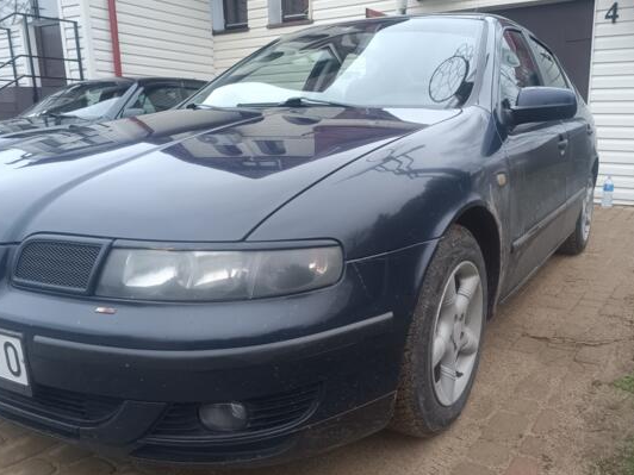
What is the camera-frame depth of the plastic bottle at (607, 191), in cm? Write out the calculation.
Edge pixels: (609, 176), (606, 206)
Physical size parallel to the image plane ≈ 39.2 cm
Size in the image = √((609 - 606)² + (206 - 176)²) = 30 px
Focal length ≈ 590 px
Distance from the camera = focal length × physical size / size in the image = 590 × 39.2 / 30 = 770.9 cm
